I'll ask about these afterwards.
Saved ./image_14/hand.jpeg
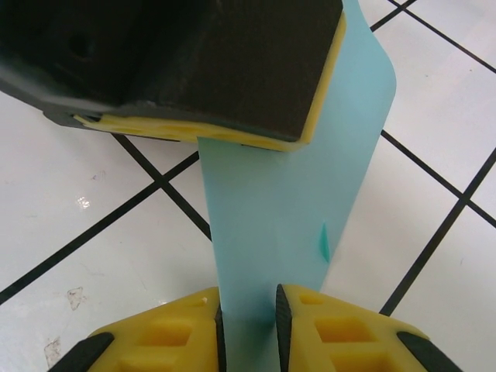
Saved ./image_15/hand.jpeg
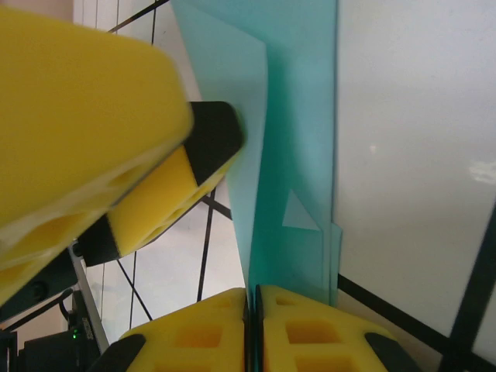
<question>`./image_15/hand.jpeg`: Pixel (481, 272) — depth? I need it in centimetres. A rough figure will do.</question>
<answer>approximately 6 centimetres</answer>
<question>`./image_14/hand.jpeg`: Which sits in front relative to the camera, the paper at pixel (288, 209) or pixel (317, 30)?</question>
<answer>pixel (317, 30)</answer>
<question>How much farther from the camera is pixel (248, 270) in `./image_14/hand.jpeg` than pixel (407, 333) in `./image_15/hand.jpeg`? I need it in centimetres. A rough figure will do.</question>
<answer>5 centimetres</answer>
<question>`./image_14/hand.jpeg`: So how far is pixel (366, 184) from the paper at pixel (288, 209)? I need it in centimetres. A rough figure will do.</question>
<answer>approximately 4 centimetres</answer>
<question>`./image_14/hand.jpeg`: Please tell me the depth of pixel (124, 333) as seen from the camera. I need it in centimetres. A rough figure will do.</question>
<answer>approximately 6 centimetres</answer>
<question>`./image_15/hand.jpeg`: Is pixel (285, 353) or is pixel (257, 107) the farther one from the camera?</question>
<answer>pixel (257, 107)</answer>
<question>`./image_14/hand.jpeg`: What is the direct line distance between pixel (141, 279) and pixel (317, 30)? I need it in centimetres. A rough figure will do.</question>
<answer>approximately 10 centimetres</answer>
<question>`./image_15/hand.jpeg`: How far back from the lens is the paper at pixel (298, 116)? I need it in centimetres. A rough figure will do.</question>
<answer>approximately 9 centimetres</answer>
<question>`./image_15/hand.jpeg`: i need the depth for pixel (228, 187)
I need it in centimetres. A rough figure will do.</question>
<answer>approximately 12 centimetres</answer>
